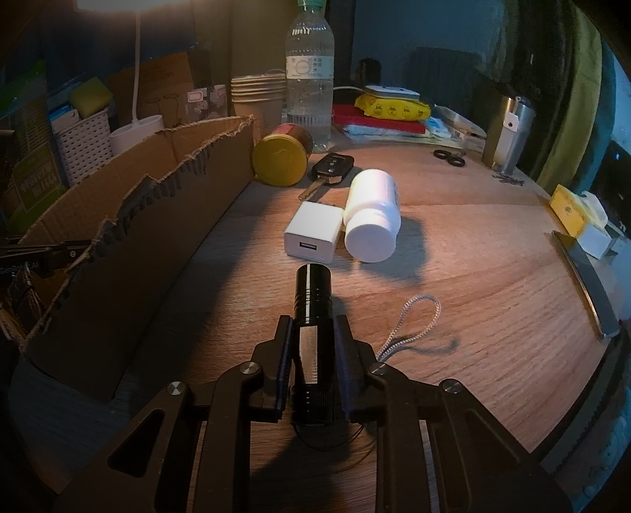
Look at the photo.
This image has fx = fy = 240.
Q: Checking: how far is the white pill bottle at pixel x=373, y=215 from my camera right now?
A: 5.9 inches
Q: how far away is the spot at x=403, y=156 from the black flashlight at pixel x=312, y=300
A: 12.2 inches
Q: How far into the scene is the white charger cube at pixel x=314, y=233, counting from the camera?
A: 6.4 inches
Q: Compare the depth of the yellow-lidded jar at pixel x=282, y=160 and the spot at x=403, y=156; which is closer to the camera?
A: the yellow-lidded jar at pixel x=282, y=160
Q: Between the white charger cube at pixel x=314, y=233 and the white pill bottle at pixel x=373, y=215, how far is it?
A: 1.6 inches
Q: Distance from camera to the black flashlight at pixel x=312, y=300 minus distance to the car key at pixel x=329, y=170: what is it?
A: -4.9 inches
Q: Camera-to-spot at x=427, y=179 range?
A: 11.0 inches
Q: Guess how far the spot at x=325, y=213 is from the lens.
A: 7.0 inches
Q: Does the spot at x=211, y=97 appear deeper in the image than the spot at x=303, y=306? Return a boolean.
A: true
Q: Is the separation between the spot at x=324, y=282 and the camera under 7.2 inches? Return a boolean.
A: true
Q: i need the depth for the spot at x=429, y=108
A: 14.2 inches
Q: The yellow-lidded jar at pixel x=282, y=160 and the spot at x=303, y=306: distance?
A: 6.4 inches
